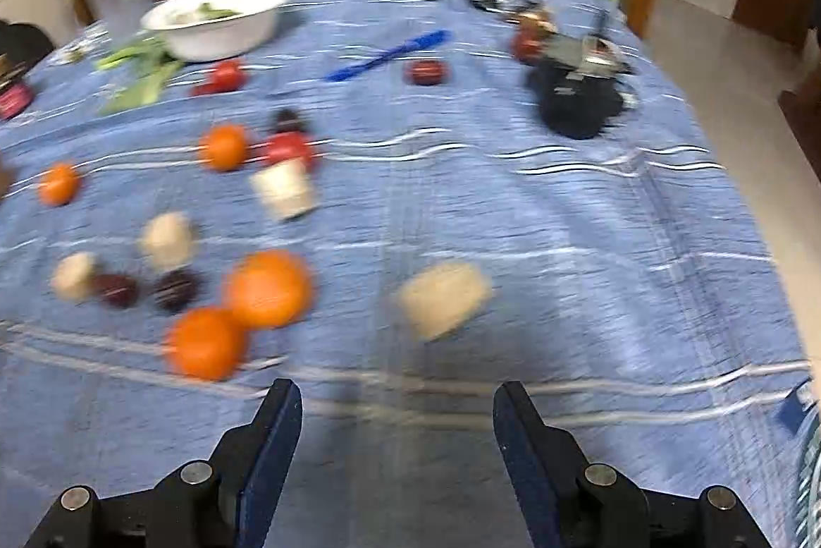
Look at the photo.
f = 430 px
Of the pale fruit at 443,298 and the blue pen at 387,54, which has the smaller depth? pale fruit
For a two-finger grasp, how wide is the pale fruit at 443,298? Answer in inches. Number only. 1.5
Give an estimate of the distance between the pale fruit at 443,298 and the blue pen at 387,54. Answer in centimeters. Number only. 25.8
